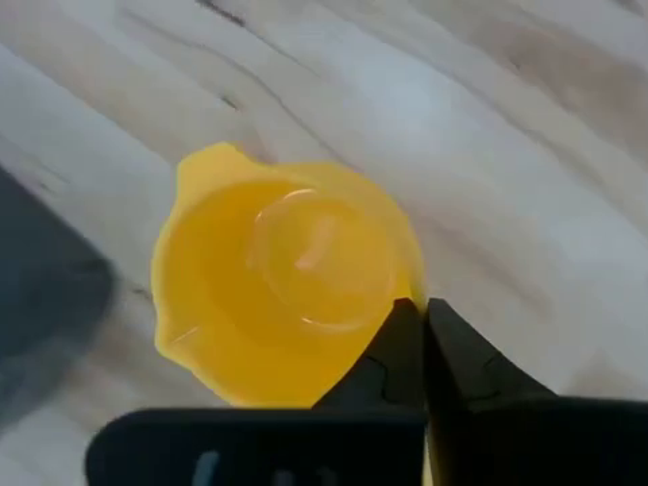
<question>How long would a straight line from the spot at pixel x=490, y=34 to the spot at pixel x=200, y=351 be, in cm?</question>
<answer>17.7</answer>
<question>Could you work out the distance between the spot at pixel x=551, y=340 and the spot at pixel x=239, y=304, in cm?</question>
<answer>15.1</answer>
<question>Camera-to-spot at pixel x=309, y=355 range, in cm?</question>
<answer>13.7</answer>
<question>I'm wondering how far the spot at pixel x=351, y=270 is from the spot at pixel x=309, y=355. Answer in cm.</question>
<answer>2.9</answer>
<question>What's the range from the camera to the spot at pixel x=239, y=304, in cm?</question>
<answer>14.0</answer>
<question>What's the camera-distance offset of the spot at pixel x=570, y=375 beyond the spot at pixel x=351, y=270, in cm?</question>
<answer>6.3</answer>
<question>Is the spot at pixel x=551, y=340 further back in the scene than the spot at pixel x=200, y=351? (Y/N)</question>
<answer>Y</answer>
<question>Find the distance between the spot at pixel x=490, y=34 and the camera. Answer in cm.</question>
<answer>18.9</answer>
